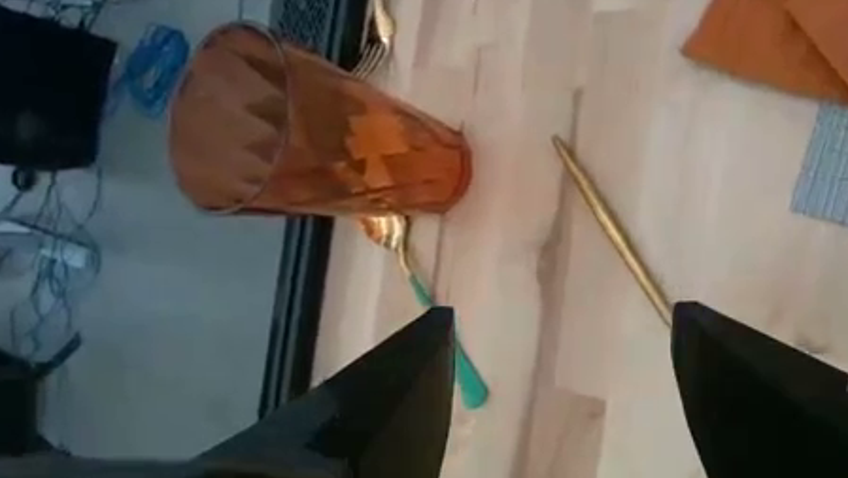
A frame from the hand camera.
<question>Suppose the teal-handled utensil at (471,382) leans over sideways onto the gold stick at (614,231). Which side of the teal-handled utensil at (471,382) should be propped, right or left, camera's view?</question>
<answer>Right</answer>
<question>Would the gold stick at (614,231) be in the half of this photo touching the neighbouring image if the neighbour went on the right?</question>
<answer>Yes</answer>
